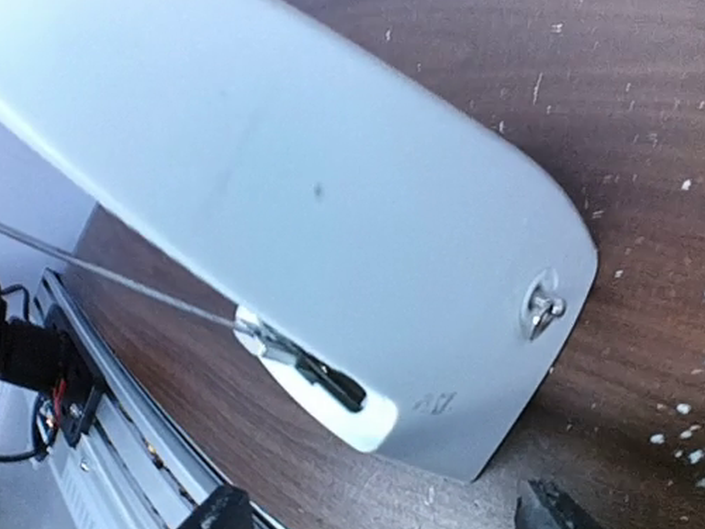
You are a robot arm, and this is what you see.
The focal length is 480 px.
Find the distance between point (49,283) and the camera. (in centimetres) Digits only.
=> 52.2
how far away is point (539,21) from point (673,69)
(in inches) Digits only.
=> 3.2
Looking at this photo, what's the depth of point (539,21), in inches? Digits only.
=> 8.5
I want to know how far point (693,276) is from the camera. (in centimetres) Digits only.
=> 13.6
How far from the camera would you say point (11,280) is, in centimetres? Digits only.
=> 51.9
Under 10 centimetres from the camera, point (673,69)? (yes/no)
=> No
